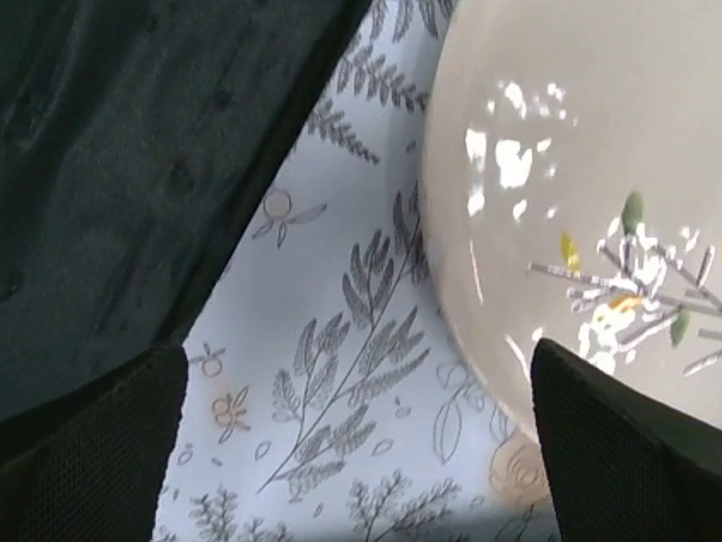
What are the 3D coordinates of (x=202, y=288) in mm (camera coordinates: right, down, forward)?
(-46, 5, 194)

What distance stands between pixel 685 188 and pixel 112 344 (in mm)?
170

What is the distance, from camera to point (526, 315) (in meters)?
0.193

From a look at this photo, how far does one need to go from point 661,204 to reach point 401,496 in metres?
0.118

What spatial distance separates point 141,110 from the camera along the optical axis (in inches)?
7.10

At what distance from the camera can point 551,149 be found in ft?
0.600

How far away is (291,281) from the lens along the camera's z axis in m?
0.194

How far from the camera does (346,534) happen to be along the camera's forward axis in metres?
0.215

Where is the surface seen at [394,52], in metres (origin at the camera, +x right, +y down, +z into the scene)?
(0.009, -0.059, 0.181)

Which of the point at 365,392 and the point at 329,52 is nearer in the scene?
the point at 329,52

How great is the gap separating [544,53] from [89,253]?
136 mm

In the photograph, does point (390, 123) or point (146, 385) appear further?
point (390, 123)

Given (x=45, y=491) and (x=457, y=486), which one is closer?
(x=45, y=491)

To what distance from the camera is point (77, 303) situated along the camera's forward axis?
19.2 cm

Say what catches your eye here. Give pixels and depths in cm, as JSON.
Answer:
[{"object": "cream-green floral plate", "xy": [669, 105], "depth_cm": 18.3}, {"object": "patterned desk", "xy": [325, 361], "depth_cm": 20.1}]

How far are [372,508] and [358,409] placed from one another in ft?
0.113

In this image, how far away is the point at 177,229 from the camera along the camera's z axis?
18.9 centimetres

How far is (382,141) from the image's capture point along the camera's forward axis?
186 millimetres
